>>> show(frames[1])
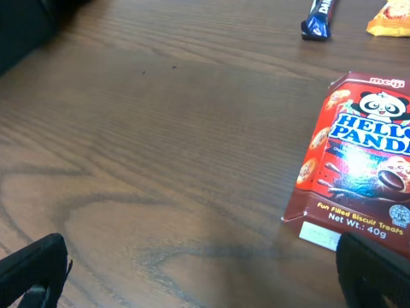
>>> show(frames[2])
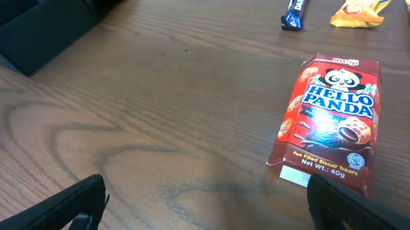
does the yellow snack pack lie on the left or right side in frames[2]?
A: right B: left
A
